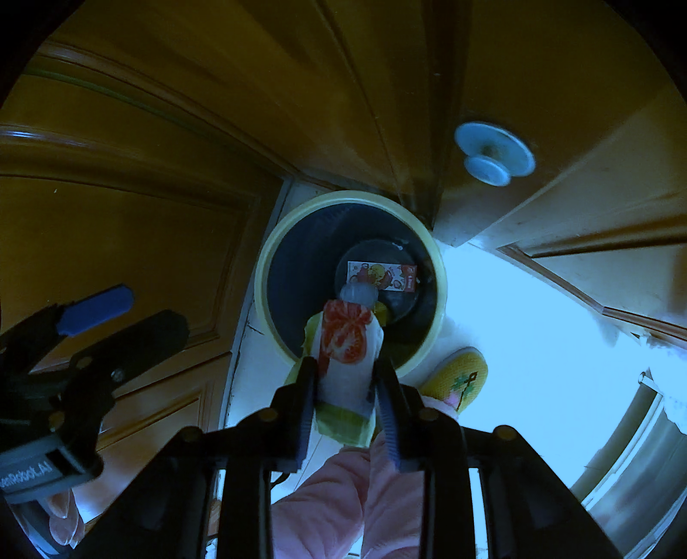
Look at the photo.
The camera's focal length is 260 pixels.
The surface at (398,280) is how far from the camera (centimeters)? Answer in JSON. {"value_cm": 49.4}
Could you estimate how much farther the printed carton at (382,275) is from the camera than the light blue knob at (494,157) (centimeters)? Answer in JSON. {"value_cm": 41.9}
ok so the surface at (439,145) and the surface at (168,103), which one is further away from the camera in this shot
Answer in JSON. {"value": "surface at (168,103)"}
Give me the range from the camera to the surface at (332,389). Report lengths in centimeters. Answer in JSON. {"value_cm": 10.4}
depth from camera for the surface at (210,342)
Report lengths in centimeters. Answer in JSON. {"value_cm": 48.4}
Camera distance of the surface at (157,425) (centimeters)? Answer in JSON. {"value_cm": 36.8}
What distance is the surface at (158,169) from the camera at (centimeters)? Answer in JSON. {"value_cm": 24.1}
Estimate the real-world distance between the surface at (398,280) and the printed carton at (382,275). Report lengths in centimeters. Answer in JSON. {"value_cm": 3.3}
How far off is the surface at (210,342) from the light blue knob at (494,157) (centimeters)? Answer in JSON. {"value_cm": 54.5}
